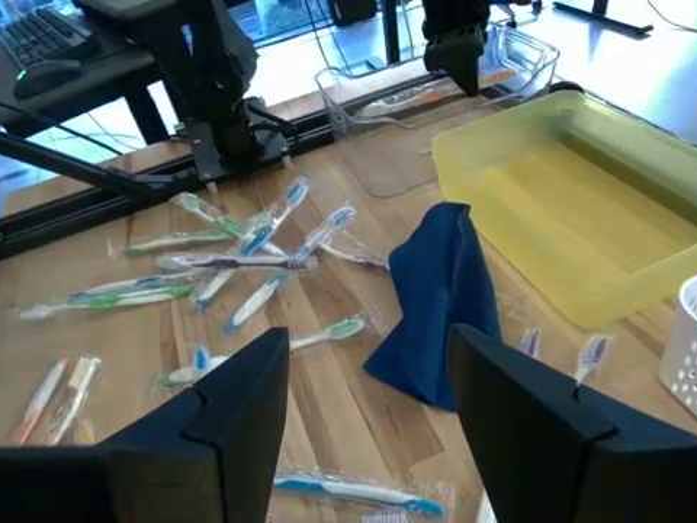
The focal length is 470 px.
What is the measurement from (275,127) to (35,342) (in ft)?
1.311

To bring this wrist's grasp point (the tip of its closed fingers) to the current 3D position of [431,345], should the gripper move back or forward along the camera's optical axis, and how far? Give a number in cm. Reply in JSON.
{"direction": "forward", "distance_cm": 26.3}

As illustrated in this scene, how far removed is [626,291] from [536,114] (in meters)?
0.274

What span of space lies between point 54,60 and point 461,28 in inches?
31.91

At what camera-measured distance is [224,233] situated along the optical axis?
543mm

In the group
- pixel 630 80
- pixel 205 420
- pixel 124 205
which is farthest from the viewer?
pixel 630 80

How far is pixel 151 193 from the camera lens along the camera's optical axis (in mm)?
609

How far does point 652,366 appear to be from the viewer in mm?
355

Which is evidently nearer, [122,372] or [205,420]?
[205,420]

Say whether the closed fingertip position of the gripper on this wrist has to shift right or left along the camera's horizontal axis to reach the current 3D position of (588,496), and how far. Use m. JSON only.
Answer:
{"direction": "right", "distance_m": 0.023}

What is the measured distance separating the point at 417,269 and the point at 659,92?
240.1cm

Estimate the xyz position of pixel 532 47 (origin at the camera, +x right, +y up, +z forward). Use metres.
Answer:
(0.221, 0.258, 0.572)

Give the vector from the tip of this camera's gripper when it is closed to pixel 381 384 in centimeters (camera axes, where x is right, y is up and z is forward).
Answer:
(1.9, -8.0, 26.9)

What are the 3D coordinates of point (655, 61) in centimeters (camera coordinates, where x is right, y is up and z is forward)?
(155.7, 101.5, 242.6)

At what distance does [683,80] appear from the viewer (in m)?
2.258

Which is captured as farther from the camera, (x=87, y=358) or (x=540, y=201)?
(x=540, y=201)

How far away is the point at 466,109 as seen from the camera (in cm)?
67.1

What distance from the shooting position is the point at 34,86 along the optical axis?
0.827 meters

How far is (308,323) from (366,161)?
0.266 meters

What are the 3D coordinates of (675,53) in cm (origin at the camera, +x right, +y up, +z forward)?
(167.5, 106.8, 245.0)

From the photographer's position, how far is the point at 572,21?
2.963m

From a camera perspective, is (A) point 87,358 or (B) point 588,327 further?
(A) point 87,358

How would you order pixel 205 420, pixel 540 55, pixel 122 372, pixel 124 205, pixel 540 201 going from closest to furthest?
1. pixel 205 420
2. pixel 122 372
3. pixel 540 201
4. pixel 540 55
5. pixel 124 205

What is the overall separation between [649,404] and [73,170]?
0.631 metres

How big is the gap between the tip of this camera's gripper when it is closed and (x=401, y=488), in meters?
0.250

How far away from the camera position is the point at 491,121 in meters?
0.530

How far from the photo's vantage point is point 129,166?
2.332 feet
